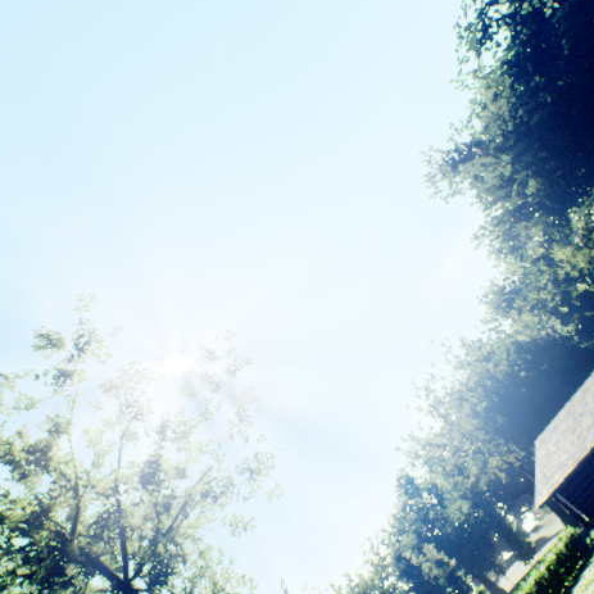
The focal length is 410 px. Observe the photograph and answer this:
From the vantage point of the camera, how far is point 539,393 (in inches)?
1562

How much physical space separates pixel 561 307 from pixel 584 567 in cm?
2988

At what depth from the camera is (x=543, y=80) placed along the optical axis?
3522cm

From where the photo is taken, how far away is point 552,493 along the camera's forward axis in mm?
15000

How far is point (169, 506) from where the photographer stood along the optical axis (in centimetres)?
1657

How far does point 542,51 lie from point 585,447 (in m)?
34.4

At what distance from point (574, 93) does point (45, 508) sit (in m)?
43.3

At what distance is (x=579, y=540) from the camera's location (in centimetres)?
3537

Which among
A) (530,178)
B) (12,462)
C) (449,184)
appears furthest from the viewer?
(449,184)

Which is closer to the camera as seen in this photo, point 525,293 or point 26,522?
point 26,522

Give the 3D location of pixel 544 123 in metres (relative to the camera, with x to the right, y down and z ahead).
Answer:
(21.92, -15.01, 36.35)

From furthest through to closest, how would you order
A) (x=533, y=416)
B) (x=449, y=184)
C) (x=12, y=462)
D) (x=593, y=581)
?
(x=449, y=184) → (x=533, y=416) → (x=593, y=581) → (x=12, y=462)

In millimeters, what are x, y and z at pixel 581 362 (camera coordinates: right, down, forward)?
(27460, 6434, 37565)

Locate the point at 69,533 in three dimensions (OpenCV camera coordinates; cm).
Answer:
(-935, 987, 1678)

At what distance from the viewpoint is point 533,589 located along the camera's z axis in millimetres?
30264

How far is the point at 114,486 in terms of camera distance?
1784 centimetres

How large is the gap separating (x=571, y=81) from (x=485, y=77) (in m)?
7.76

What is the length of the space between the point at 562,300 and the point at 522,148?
23222mm

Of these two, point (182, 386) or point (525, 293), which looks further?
point (525, 293)

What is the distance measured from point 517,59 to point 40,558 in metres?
45.1

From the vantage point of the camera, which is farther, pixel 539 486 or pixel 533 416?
pixel 533 416

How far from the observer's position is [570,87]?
34030mm

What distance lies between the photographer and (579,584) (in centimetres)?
2732
